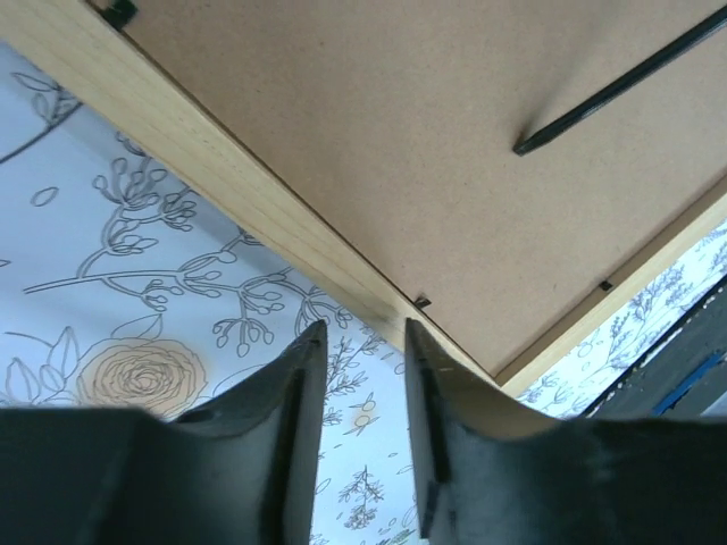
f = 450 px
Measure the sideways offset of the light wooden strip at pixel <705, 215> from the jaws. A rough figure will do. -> 15 cm right
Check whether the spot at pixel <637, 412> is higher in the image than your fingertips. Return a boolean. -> false
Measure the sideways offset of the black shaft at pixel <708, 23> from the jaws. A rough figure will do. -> 9 cm right
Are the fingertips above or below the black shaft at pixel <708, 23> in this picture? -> below
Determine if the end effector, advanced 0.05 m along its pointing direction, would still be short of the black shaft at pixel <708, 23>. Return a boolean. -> false
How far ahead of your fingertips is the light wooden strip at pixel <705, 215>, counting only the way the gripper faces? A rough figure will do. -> 6 cm
